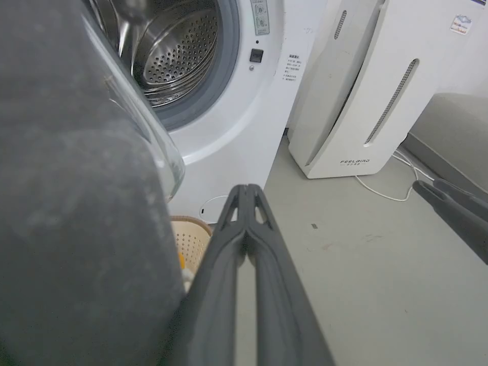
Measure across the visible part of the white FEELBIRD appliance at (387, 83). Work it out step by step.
Physical span: about 40.9 cm
Opposite edges: (326, 44), (425, 107)
Span in the image = sqrt((425 - 326)^2 + (107 - 44)^2) = 117 px
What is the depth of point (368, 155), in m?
0.960
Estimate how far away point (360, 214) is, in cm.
89.3
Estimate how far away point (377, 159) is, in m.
1.000
